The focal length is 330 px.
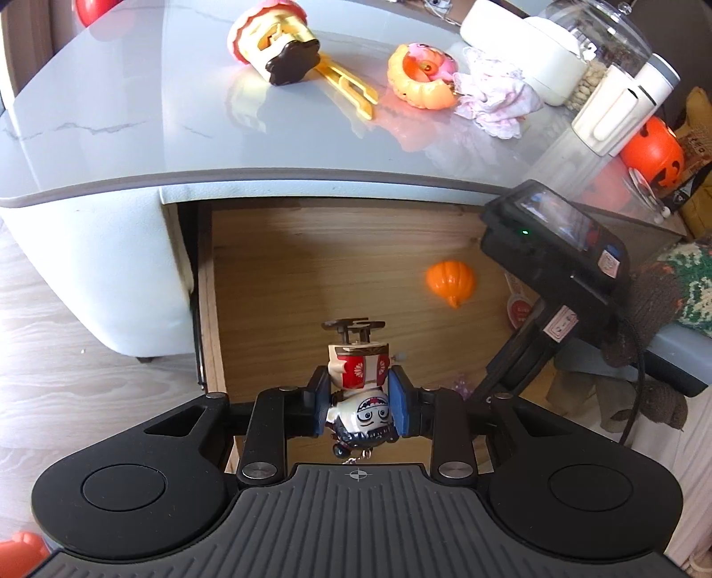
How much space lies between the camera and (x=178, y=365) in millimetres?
430

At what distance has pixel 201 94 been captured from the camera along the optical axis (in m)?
0.156

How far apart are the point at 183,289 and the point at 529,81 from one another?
0.506 m

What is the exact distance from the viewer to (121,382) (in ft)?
1.278

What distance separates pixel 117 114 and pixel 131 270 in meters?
0.095

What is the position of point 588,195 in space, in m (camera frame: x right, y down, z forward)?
(0.225, -0.093, 0.258)

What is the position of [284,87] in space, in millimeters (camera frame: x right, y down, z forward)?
(-47, -130, 180)

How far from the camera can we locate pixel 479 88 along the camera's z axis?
0.665ft

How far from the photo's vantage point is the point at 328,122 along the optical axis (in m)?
0.171

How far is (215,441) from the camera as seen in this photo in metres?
0.073

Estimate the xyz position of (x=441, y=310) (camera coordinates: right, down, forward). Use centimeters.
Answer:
(8.9, 2.1, 34.5)

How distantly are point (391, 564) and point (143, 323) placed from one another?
0.882 ft

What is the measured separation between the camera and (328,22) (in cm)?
28.8

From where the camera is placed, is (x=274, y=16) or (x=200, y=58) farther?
(x=200, y=58)

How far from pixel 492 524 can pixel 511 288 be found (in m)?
0.388

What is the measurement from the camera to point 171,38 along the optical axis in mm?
190

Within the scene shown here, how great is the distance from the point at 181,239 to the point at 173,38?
19.4cm

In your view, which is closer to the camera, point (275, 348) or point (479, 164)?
point (479, 164)

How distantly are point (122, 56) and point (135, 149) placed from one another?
0.149 m

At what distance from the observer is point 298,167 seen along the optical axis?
146 mm

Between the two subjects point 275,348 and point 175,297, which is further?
point 275,348

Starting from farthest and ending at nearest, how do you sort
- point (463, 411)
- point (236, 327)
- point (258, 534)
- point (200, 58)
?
point (236, 327) → point (200, 58) → point (463, 411) → point (258, 534)

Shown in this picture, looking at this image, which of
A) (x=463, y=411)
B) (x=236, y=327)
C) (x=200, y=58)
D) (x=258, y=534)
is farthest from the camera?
(x=236, y=327)
